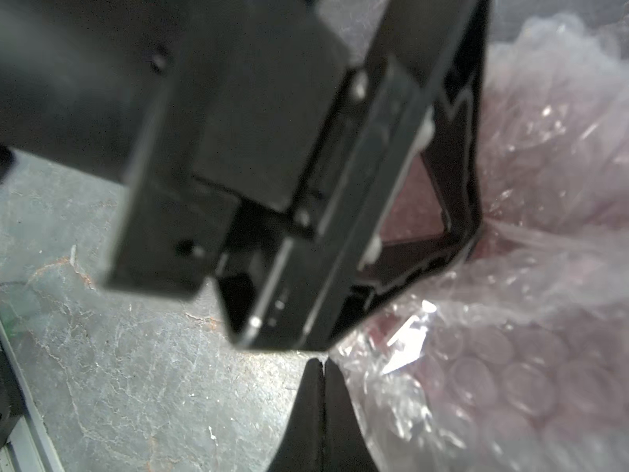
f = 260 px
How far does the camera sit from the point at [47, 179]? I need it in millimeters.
348
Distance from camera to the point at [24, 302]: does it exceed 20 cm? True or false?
true
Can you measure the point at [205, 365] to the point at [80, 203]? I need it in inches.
10
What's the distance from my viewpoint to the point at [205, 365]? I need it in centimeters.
20
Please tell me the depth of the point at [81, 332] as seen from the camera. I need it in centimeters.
26
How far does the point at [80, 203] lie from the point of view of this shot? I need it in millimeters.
308
